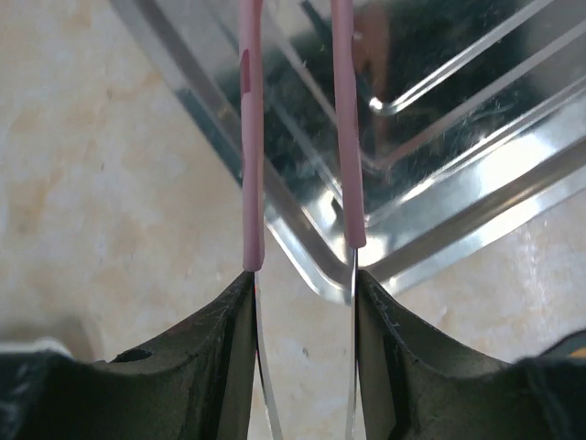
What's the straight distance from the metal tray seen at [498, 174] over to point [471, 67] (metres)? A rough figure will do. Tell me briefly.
Measured in 3D, the distance from the metal tray seen at [498, 174] to point [471, 67] is 0.06 metres.
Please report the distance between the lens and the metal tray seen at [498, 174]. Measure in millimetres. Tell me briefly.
The metal tray seen at [498, 174] sits 202 millimetres from the camera.
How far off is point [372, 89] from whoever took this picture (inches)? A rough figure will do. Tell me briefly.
Point [372, 89] lies at roughly 8 inches from the camera.
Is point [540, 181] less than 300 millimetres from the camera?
Yes
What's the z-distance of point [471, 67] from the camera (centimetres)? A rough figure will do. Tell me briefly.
The estimated depth of point [471, 67] from the camera is 19 centimetres.
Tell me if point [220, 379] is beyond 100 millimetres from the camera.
No
